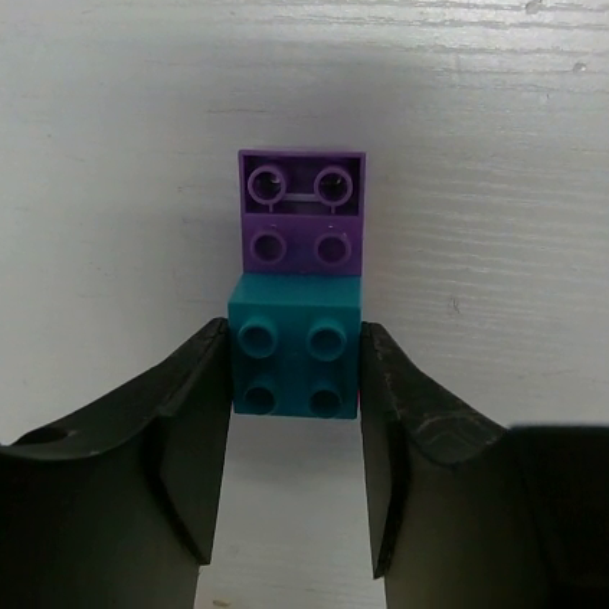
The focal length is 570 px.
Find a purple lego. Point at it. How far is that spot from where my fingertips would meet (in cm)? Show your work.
Where the fingertips would meet: pixel (297, 332), depth ≈ 14.9 cm
Purple lego: pixel (301, 195), depth ≈ 14.0 cm
Ahead = object depth - fingertip depth = 14.0 - 14.9 = -0.9 cm
Right of the fingertips ≈ 0.1 cm
Down from the fingertips ≈ -3.5 cm
Total distance = √(ahead² + right² + down²) = √((-0.9)² + 0.1² + (-3.5)²) = 3.6 cm
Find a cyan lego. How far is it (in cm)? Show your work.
Position in the image: (294, 324)
Edges: (291, 415), (296, 277)
Span in the image = √((296 - 291)² + (415 - 277)²) = 138 px
Actual span ≈ 3.4 cm
Distance from the camera = focal length · actual span / span in the image = 570 · 3.4 / 138 = 14.0 cm
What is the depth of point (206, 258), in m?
0.170
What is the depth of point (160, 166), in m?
0.161
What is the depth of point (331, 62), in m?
0.148
